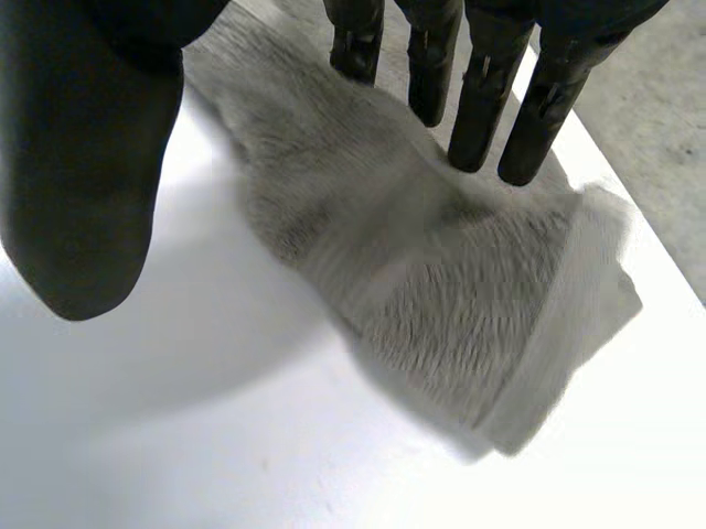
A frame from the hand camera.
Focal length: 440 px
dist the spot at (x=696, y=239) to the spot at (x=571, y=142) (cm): 20
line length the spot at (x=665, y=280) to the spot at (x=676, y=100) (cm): 22
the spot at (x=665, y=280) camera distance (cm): 50
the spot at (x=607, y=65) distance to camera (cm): 57
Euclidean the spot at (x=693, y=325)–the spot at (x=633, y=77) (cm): 32
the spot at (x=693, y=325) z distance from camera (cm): 47
